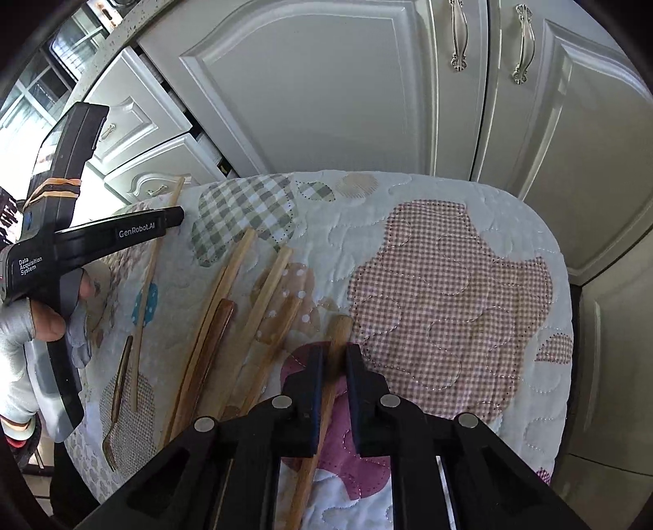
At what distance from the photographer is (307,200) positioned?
0.17m

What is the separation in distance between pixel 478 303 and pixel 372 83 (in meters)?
0.28

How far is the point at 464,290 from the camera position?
0.12 metres

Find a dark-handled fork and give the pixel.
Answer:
(118, 387)

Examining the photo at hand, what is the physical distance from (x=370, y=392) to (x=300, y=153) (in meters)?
0.40

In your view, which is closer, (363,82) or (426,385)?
(426,385)

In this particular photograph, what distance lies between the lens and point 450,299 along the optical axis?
0.12 meters

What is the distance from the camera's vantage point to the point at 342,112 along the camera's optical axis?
28.2 centimetres

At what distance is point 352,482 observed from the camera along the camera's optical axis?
0.328 ft

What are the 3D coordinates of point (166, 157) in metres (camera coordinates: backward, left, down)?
(-0.373, 0.326, -0.265)

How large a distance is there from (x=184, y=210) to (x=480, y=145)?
1.227 ft

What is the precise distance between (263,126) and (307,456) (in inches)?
16.54

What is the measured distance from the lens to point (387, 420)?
0.07 m

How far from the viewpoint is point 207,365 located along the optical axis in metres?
0.14

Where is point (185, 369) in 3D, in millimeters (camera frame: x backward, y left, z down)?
(-143, 97, 54)

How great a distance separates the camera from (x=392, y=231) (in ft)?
0.47

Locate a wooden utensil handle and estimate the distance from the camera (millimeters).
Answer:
(339, 326), 130 millimeters

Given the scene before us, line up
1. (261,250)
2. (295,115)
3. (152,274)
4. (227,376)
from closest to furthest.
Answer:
(227,376) < (261,250) < (152,274) < (295,115)

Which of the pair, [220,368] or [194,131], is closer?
[220,368]
